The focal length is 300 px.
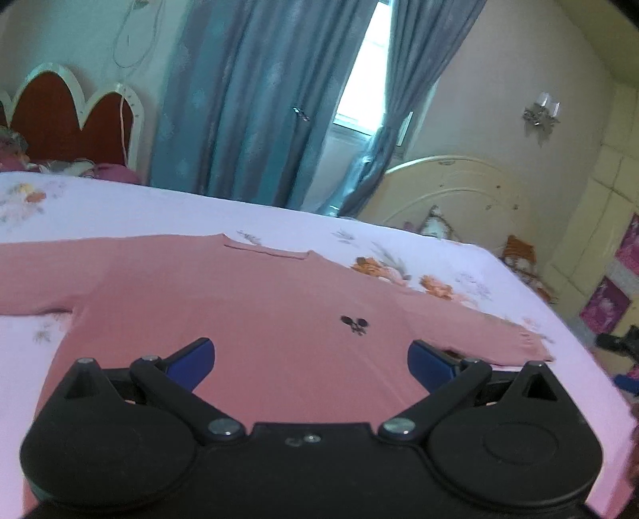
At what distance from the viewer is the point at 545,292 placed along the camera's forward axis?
2.06 metres

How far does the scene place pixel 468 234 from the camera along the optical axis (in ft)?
6.05

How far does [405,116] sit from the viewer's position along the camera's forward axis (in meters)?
1.38

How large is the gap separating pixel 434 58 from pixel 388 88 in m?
0.36

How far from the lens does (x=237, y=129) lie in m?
1.30

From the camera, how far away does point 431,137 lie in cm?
150.5

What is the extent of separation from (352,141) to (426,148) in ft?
1.50

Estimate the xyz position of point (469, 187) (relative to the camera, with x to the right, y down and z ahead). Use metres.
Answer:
(1.007, -0.541, 1.666)

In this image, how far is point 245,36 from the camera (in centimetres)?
103.8

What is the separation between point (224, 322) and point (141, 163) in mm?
1386

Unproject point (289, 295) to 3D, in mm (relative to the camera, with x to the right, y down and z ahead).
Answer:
(-37, 38, 458)

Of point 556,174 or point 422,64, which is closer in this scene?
point 422,64

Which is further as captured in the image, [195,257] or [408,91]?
[408,91]

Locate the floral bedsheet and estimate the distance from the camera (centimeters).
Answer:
(279, 223), 68.3 centimeters

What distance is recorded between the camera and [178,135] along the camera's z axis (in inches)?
48.41

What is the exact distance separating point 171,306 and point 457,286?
65.8 centimetres

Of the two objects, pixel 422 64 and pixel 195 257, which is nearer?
pixel 195 257

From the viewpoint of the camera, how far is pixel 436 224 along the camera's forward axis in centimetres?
167.8
